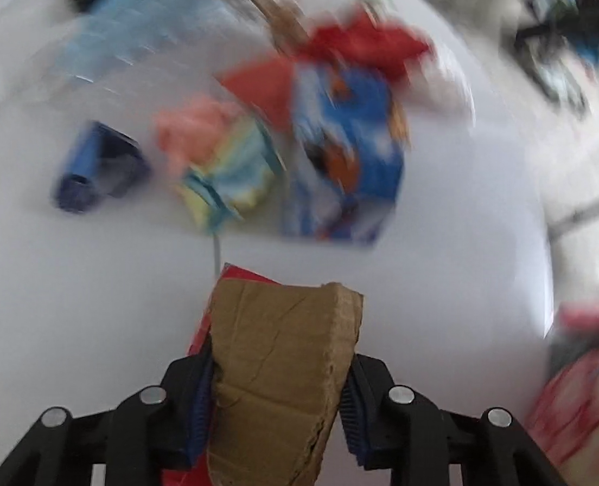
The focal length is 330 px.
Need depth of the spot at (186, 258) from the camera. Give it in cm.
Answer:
Maybe 16cm.
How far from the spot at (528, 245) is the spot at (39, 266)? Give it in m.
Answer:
Looks like 0.31m.
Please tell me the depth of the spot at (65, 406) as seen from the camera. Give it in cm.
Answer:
That's 12cm.
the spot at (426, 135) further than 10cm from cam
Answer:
Yes.
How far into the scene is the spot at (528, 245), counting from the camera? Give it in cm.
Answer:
The spot at (528, 245) sits about 20cm away.
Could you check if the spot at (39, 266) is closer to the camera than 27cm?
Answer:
Yes.
